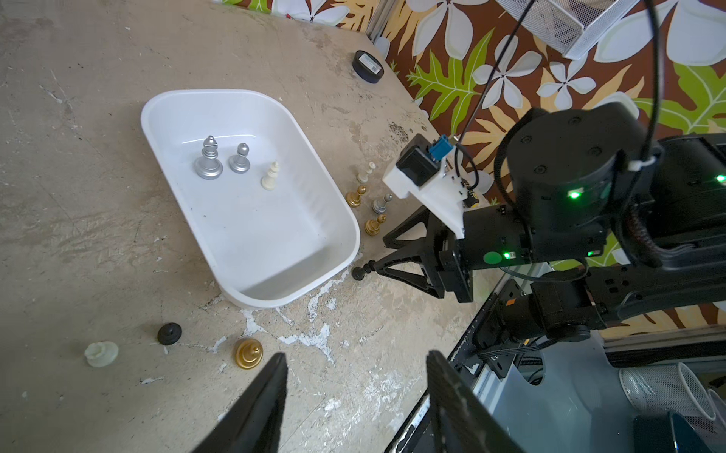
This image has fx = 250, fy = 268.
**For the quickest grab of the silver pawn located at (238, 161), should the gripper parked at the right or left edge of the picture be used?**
Left

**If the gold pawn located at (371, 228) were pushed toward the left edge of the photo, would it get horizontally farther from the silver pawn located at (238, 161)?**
No

